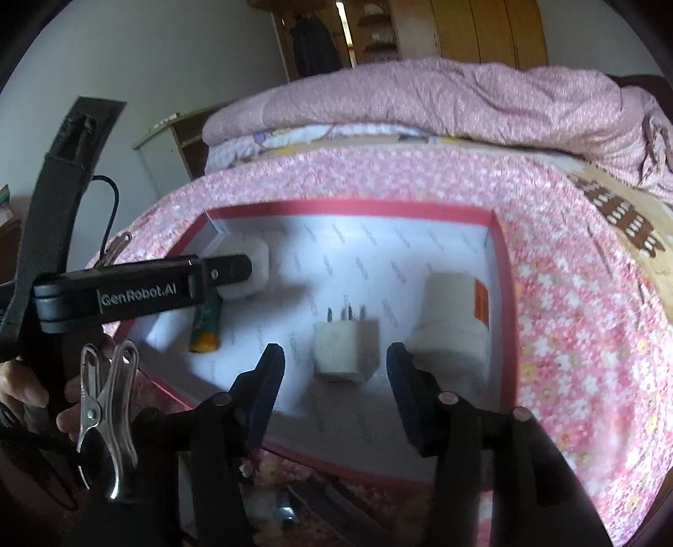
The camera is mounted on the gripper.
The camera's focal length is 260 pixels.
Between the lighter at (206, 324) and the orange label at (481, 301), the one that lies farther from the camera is the lighter.
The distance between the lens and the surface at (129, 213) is one hundred thirteen centimetres.
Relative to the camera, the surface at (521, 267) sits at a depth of sixteen centimetres.
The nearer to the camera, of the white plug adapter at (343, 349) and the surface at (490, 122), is the white plug adapter at (343, 349).
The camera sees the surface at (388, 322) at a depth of sixteen centimetres.
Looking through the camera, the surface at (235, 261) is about sixteen centimetres away.
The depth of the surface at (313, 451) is twelve centimetres.
